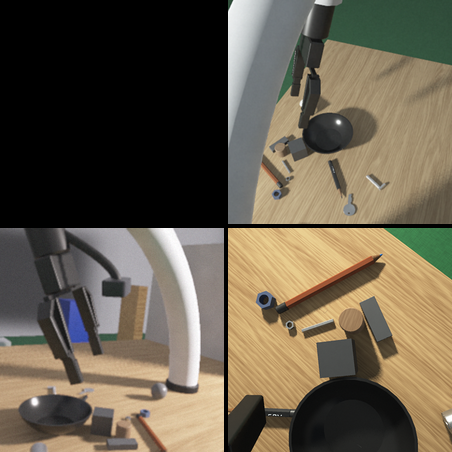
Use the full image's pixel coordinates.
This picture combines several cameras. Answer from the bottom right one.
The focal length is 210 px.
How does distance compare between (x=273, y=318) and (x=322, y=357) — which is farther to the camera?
(x=273, y=318)

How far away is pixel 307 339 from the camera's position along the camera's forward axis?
0.25 m

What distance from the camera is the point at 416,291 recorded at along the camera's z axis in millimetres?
236

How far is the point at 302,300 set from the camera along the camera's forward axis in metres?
0.25

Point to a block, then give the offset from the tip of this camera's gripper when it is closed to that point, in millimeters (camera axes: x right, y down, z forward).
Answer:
[337, 358], offset (-14, -22, 92)

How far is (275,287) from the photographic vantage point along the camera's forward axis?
26.4 centimetres

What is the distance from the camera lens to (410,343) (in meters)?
0.23

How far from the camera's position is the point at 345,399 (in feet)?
0.78

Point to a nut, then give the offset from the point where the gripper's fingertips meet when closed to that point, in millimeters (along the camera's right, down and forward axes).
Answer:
[287, 324], offset (-76, -60, 139)

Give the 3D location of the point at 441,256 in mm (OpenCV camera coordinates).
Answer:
(483, -400, 976)

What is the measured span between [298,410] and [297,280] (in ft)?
0.51

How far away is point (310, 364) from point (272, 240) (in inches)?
6.56

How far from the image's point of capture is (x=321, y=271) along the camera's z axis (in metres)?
0.26

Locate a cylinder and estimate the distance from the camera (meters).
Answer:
(351,320), 0.217 meters

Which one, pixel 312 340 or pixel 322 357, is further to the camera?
pixel 312 340

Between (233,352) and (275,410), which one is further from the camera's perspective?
(233,352)

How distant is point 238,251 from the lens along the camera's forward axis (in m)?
0.28

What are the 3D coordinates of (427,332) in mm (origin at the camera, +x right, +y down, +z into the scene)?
(99, -9, 232)

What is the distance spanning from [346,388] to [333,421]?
0.148 ft

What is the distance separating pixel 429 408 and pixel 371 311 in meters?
0.13

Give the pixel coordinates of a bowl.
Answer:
(351, 419)

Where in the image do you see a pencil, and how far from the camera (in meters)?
(327,283), 0.243 meters
